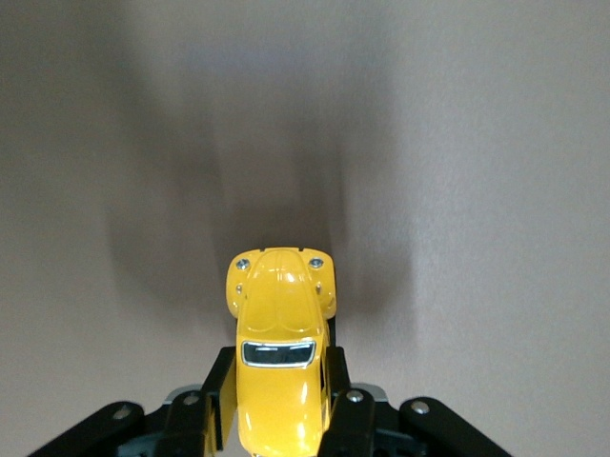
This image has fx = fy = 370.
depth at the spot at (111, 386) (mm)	182
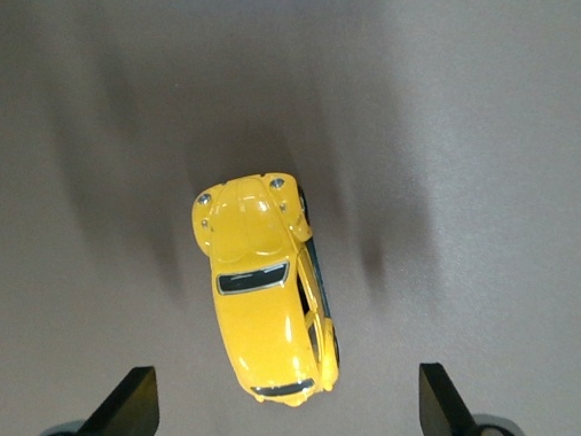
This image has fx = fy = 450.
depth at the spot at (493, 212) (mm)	186
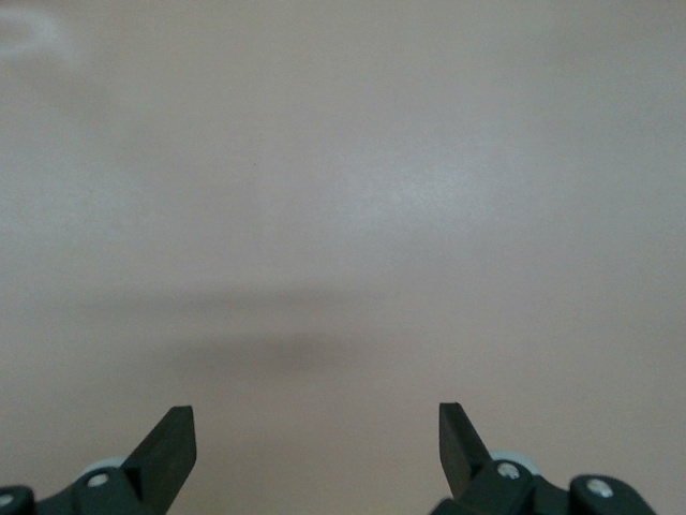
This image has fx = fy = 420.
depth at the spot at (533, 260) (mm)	610
